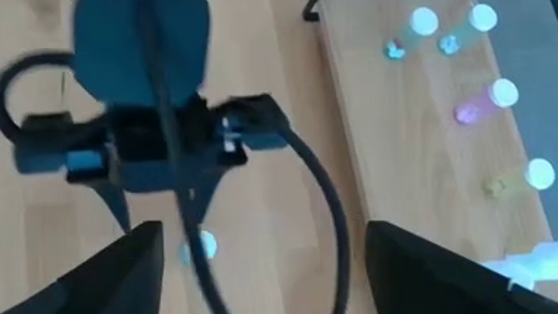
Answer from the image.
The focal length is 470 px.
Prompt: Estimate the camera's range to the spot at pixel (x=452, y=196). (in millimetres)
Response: Estimated at 500 millimetres.

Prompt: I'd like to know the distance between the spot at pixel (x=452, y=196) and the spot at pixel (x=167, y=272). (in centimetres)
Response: About 29.2 centimetres, straight-line.

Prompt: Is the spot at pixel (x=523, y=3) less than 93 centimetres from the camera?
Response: No

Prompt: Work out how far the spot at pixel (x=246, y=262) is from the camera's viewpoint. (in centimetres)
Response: About 46.3 centimetres from the camera.

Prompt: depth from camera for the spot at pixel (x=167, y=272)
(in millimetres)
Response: Roughly 437 millimetres.

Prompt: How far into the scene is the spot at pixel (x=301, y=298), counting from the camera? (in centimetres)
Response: Looks like 46.9 centimetres.

